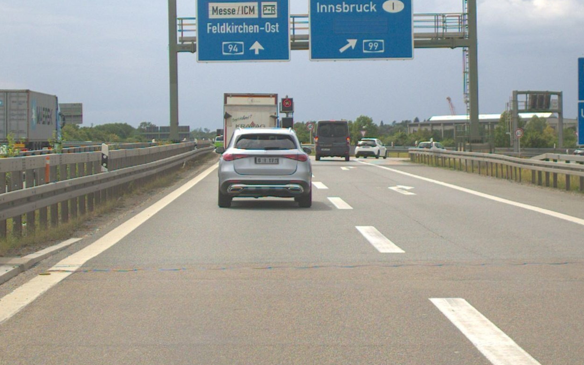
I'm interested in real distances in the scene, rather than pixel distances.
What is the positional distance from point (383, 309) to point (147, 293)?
2.37 metres

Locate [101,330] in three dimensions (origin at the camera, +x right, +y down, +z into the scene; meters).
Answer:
(-1.43, 1.11, 12.09)

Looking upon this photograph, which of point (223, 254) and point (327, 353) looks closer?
point (327, 353)

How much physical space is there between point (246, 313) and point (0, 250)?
5823 millimetres

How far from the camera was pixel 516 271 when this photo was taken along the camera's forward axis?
56.8ft

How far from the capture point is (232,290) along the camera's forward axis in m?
15.2

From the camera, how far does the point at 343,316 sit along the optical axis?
1300 cm

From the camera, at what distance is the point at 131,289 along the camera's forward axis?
15074 millimetres

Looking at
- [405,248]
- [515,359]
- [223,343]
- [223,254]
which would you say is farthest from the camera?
[405,248]

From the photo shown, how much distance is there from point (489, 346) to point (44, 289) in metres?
5.28

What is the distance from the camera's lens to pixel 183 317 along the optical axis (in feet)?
42.3

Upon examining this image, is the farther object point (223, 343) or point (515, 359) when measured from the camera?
point (223, 343)

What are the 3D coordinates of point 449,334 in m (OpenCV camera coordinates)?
(1.17, 1.12, 11.96)

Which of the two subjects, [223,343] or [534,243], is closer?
[223,343]

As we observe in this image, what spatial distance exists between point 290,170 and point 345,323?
18.5 metres

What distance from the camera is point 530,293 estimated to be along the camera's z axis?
14.8 meters

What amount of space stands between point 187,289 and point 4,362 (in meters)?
4.66

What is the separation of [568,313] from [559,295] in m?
1.58

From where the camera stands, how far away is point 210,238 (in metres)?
22.6

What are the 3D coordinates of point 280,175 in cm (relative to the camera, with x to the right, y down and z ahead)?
(-22, -13, 3093)

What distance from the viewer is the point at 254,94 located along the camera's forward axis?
64.6 meters

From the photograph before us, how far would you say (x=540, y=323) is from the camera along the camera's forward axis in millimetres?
12643

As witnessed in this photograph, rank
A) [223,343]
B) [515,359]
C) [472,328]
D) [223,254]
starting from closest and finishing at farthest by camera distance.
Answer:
[515,359] < [223,343] < [472,328] < [223,254]
